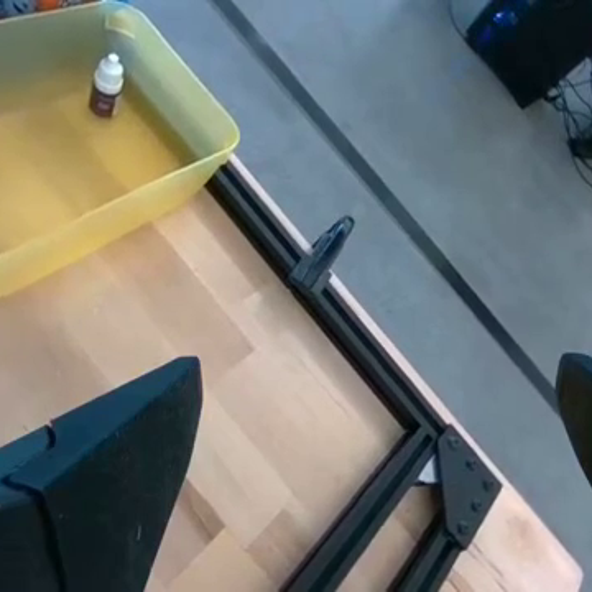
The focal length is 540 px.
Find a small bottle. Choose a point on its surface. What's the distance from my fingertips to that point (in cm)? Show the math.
Where the fingertips would meet: pixel (392, 383), depth ≈ 10.9 cm
Small bottle: pixel (109, 76), depth ≈ 34.7 cm
Ahead = object depth - fingertip depth = 34.7 - 10.9 = 23.8 cm
Right of the fingertips ≈ -16.2 cm
Down from the fingertips ≈ -16.0 cm
Distance = √(ahead² + right² + down²) = √(23.8² + (-16.2)² + (-16.0)²) = 32.9 cm
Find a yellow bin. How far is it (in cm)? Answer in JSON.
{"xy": [10, 180], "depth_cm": 32.5}
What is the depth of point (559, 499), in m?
1.54
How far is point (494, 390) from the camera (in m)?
1.60
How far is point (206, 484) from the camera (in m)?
0.31
